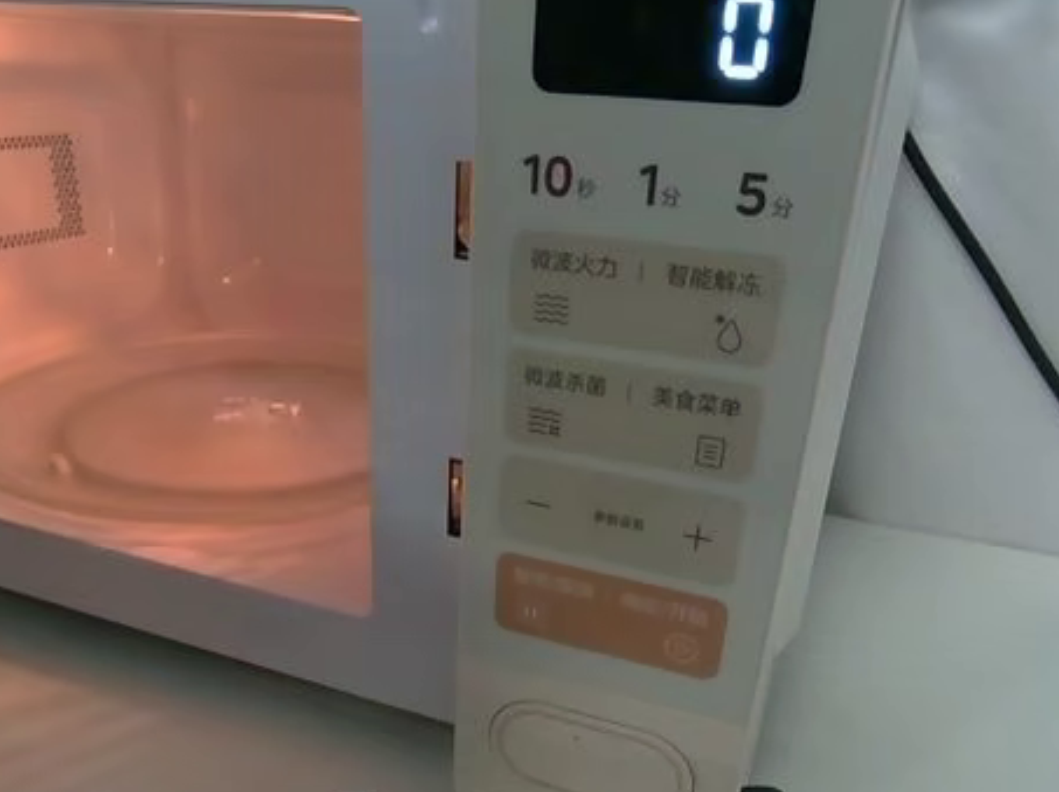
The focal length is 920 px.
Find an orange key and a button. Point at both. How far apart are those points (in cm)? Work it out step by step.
Orange key: at (613, 620), depth ≈ 22.8 cm
Button: at (587, 762), depth ≈ 25.0 cm
Difference in the image plane ≈ 4.2 cm
Depth difference = 25.0 - 22.8 = 2.2 cm
Distance = √(difference in the image plane² + depth difference²) = √(4.2² + 2.2²) = 4.7 cm
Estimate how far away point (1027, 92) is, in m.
0.388
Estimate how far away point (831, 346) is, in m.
0.191
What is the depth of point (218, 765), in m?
0.300
